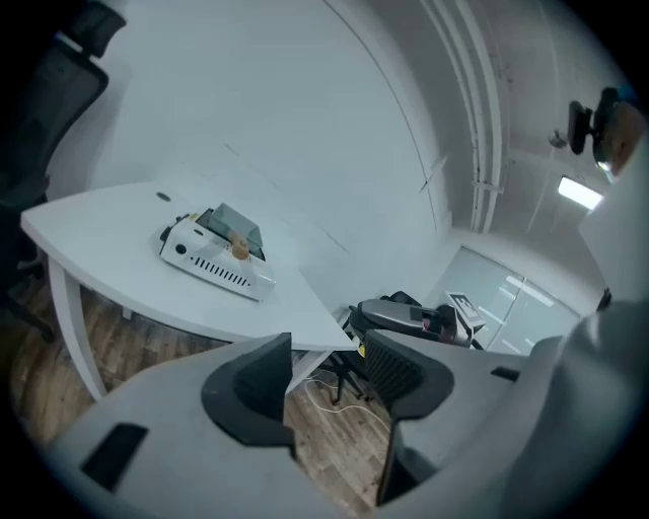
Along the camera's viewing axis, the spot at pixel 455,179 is 163.5 centimetres out.
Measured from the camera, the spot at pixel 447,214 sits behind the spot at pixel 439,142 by 69.7 centimetres.
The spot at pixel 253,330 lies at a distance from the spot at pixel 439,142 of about 215.4 centimetres.
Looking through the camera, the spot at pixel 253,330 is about 28.8 centimetres away.
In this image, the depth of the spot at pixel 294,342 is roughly 34.7 centimetres.
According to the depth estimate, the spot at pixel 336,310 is 140.6 centimetres from the camera.
